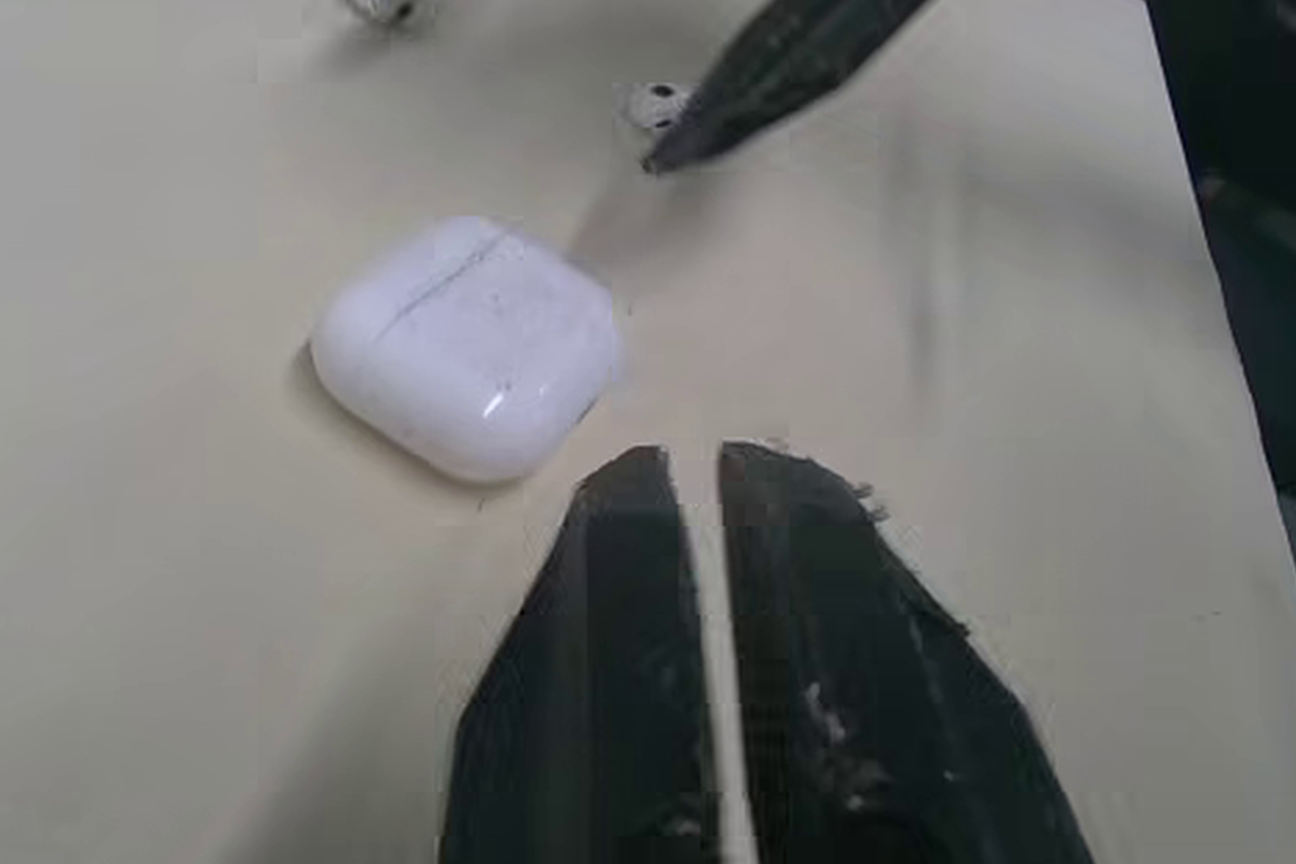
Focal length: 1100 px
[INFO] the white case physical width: 4.2 centimeters
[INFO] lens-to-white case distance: 17.6 centimeters
